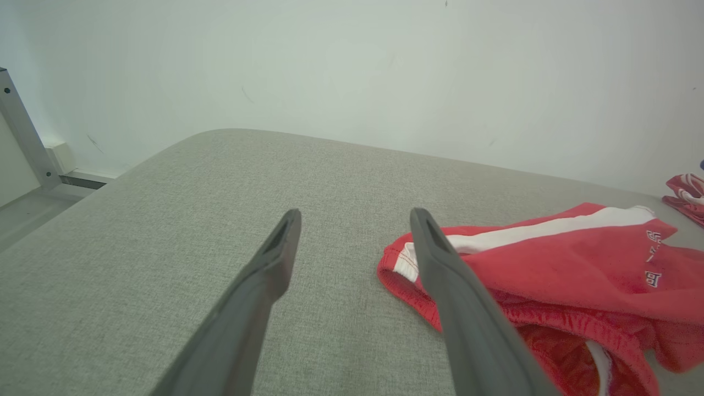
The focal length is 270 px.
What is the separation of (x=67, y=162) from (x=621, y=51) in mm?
1376

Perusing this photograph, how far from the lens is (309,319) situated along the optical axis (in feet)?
0.632

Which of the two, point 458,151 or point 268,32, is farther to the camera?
point 458,151

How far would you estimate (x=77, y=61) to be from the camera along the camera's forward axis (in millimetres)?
587

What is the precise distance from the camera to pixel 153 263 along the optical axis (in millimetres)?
214

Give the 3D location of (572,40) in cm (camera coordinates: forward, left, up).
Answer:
(50.7, -43.8, 33.5)

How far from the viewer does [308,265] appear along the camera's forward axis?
226 mm

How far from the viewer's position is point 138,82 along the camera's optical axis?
1.987ft

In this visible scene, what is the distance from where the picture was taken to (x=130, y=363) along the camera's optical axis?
156mm

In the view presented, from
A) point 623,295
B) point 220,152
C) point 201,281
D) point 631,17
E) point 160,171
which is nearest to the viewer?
point 623,295

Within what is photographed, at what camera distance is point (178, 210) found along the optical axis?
0.879 feet

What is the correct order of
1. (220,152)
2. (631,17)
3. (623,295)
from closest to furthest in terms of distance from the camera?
(623,295), (220,152), (631,17)

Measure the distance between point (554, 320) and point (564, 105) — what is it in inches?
23.89

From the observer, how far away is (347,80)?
581 mm

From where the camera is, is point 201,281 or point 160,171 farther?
point 160,171

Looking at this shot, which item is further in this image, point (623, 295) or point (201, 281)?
point (201, 281)

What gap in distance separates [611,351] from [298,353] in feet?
0.632

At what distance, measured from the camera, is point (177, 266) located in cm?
21.4

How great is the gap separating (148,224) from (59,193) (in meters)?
0.723

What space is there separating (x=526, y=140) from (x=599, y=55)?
0.208 meters

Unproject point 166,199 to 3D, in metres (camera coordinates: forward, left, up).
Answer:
(0.283, 0.201, 0.010)

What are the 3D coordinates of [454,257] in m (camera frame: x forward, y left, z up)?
(0.082, -0.031, -0.015)

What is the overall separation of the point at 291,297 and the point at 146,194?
0.219 metres
